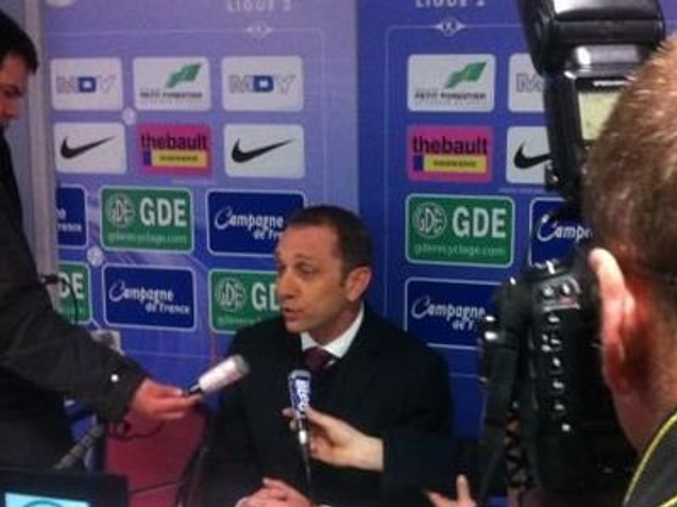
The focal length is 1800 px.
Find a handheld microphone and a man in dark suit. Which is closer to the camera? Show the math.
Handheld microphone: pixel (301, 411), depth: about 339.5 cm
Man in dark suit: pixel (341, 389), depth: about 381.6 cm
Comparison: 339.5 < 381.6
Closer to the camera: handheld microphone
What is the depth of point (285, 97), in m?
4.390
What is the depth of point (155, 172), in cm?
460.7
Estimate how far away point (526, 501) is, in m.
2.524
